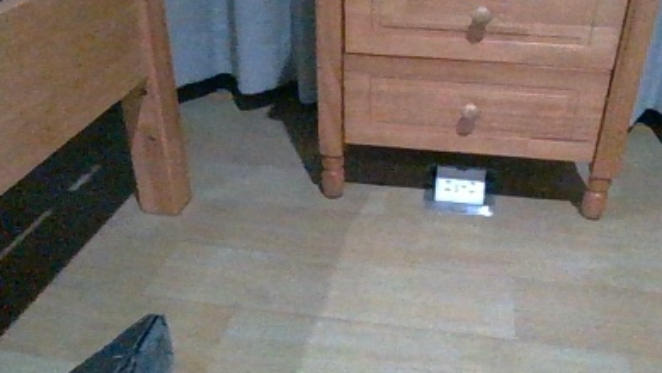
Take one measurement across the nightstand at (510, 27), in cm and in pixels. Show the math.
Actual size ≈ 43.5 cm
Edge pixels: (317, 11), (648, 39)
Size in pixels = √((648 − 317)² + (39 − 11)²) = 332 px
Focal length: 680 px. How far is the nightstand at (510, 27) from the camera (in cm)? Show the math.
Depth = focal length × actual size / size in pixels = 680 × 43.5 / 332 = 89.1 cm
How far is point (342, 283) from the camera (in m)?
0.918
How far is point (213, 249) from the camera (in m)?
0.983
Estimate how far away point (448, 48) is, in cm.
91.8
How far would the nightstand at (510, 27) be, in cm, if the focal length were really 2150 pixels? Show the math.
Depth = focal length × actual size / size in pixels = 2150 × 43.5 / 332 = 281.7 cm
